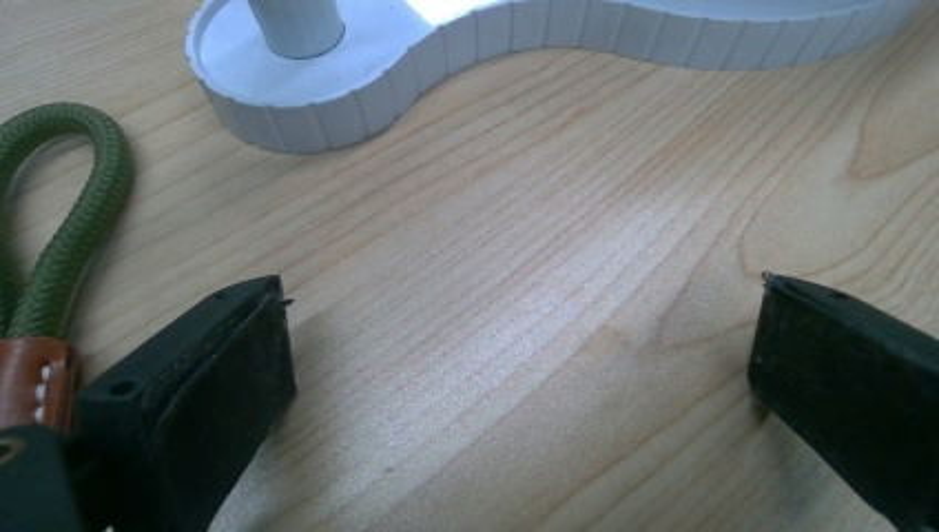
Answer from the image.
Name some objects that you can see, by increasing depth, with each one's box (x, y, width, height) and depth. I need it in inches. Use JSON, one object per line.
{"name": "green rope loop", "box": [0, 102, 133, 235], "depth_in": 3.7}
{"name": "gray plastic stand", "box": [186, 0, 735, 153], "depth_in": 4.5}

